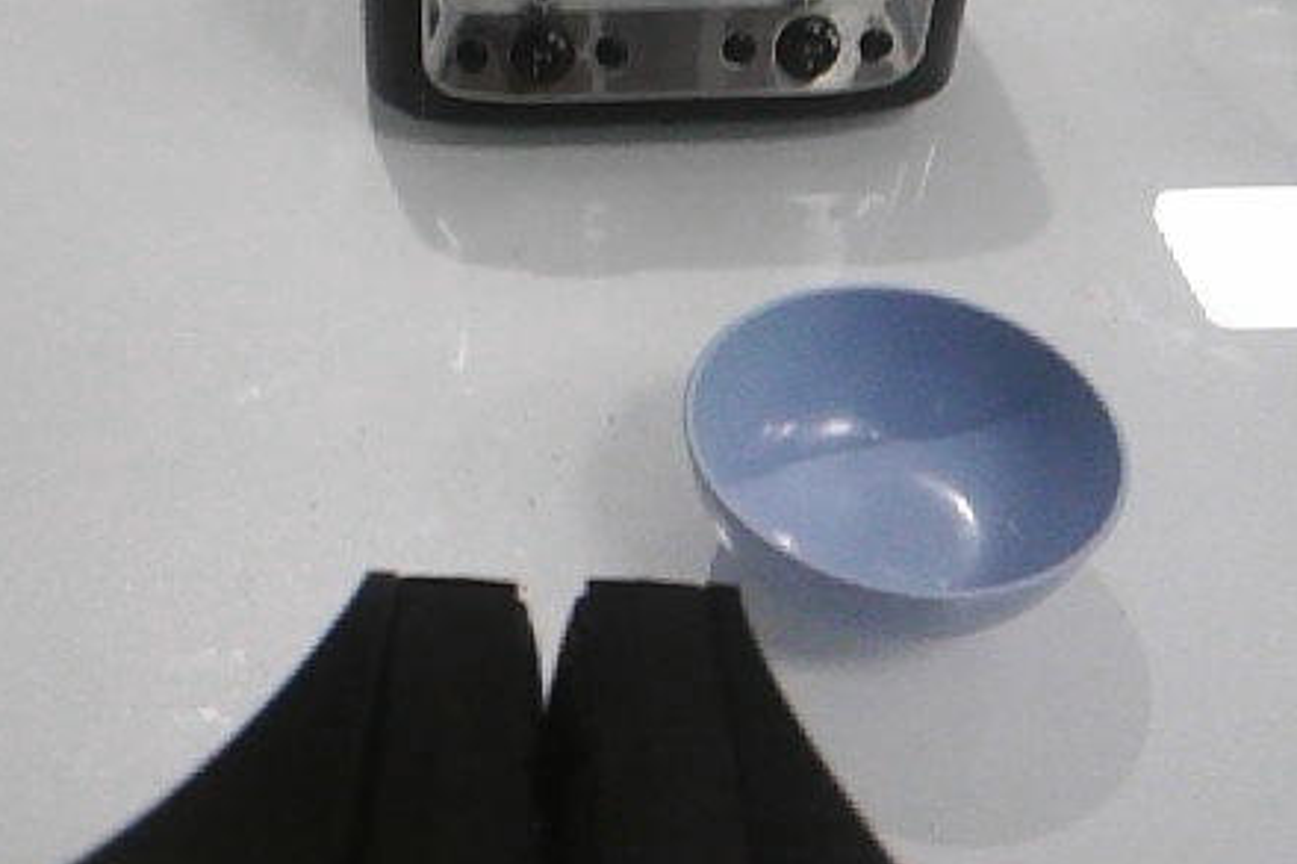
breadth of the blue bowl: 13 cm
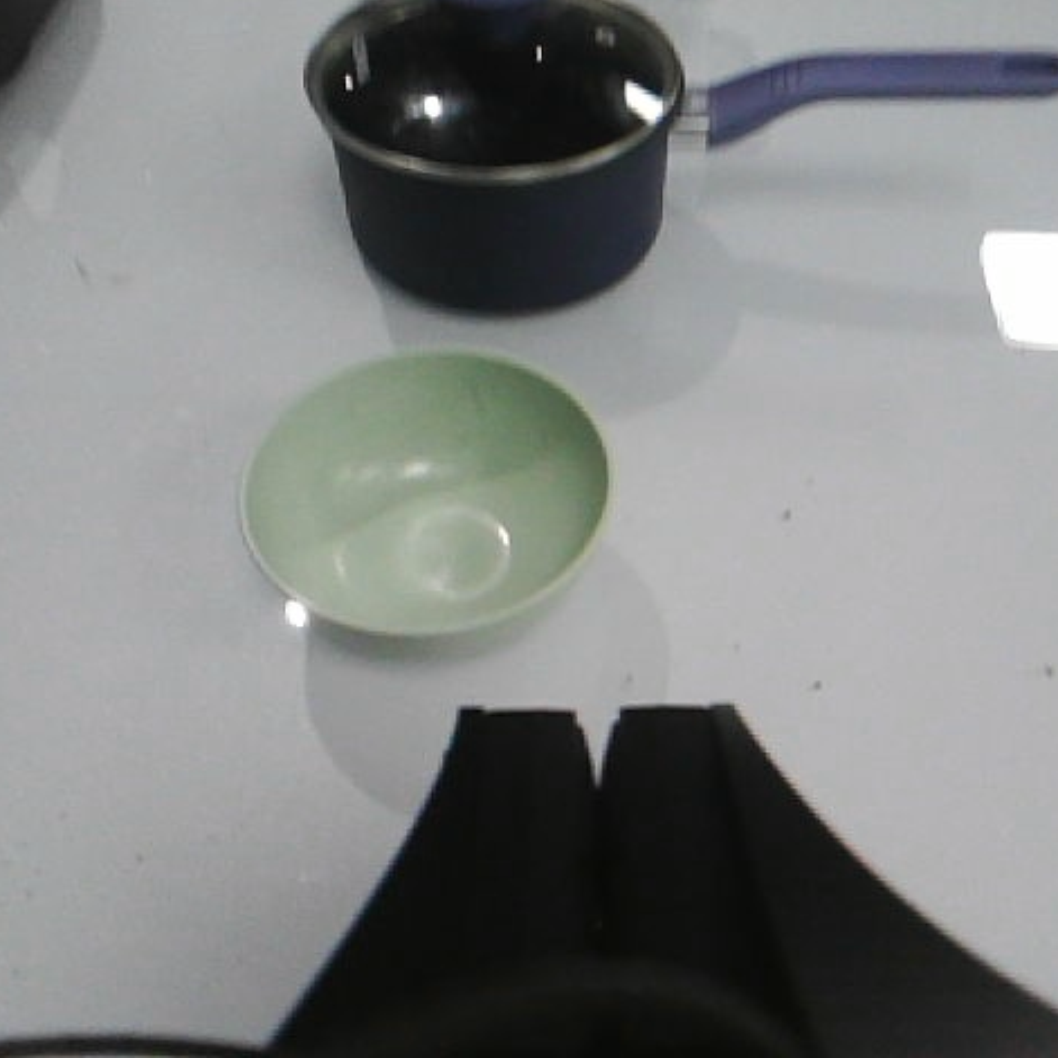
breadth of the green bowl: 14 cm
